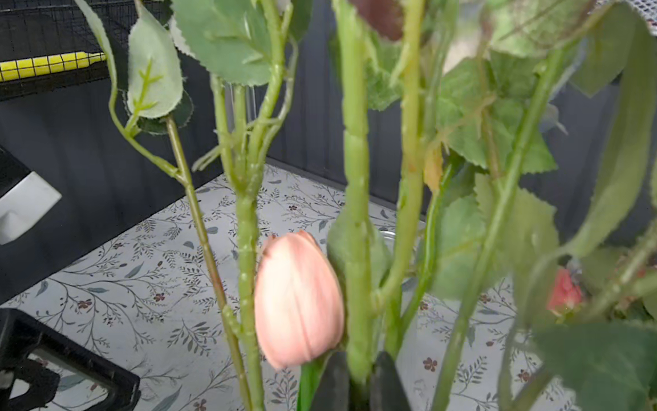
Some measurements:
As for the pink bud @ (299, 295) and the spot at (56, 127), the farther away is the spot at (56, 127).
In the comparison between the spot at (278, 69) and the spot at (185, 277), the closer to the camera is the spot at (278, 69).
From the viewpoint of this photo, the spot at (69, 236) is 64.9 centimeters away.
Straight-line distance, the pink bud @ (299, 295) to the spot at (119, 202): 65.7 centimeters.
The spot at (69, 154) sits 60.5 centimeters from the camera.
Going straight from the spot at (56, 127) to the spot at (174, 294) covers 28.6 centimeters.
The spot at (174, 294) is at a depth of 55.3 centimeters.
